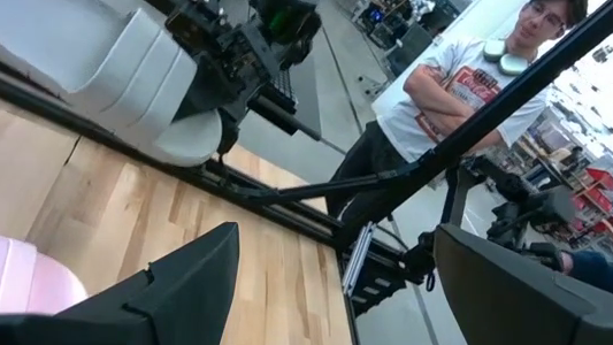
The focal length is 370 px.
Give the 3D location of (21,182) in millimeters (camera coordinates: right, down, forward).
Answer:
(-319, 11, 410)

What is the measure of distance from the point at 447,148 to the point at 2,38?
613 mm

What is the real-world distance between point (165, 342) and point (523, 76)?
26.10 inches

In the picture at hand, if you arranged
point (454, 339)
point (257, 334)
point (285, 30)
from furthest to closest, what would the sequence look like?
point (454, 339)
point (257, 334)
point (285, 30)

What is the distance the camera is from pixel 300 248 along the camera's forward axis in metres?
0.734

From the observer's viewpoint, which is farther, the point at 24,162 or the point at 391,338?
the point at 391,338

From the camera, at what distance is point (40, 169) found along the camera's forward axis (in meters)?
0.435

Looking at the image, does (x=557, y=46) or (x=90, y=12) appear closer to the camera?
(x=90, y=12)

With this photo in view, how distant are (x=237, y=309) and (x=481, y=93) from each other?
4.341ft

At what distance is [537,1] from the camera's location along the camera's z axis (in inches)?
49.67

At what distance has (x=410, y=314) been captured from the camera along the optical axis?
2340 mm

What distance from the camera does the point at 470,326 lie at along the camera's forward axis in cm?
8.7

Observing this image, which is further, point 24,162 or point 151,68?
point 24,162

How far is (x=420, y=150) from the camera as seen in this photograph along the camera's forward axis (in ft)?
5.038

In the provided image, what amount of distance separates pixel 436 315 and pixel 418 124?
1.592 metres

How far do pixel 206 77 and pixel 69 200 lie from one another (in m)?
0.269

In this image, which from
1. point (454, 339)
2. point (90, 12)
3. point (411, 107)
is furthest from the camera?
point (454, 339)

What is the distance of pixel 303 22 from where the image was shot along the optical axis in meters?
0.408

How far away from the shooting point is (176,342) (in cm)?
6.6

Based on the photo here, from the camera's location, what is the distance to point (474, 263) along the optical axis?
0.084 meters

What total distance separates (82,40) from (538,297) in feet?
1.102

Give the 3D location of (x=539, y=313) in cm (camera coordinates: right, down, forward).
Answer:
(4.1, 2.5, 6.5)

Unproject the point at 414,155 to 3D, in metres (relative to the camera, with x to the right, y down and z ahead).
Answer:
(0.447, -0.069, 1.544)
